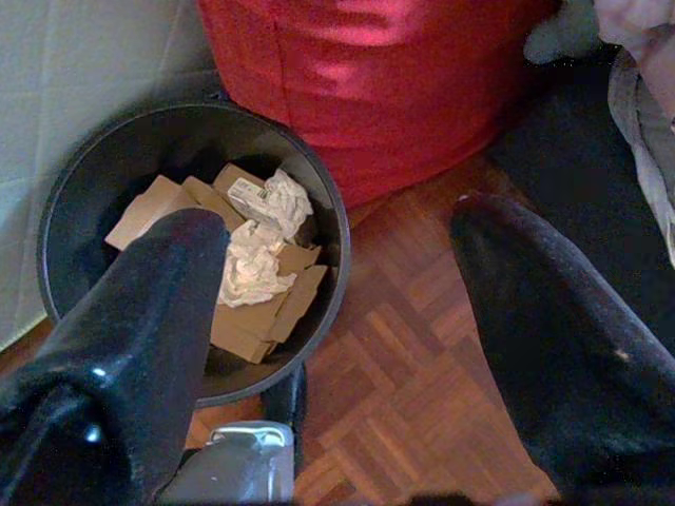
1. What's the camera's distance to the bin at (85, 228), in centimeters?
Roughly 45.0cm.
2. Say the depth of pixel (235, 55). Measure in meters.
About 0.306m.
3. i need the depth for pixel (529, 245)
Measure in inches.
It's 2.8in away.
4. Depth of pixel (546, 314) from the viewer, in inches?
Around 2.6in.
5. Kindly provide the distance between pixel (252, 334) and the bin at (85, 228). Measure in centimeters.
I'd say 21.1cm.
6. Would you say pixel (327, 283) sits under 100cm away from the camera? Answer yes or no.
Yes
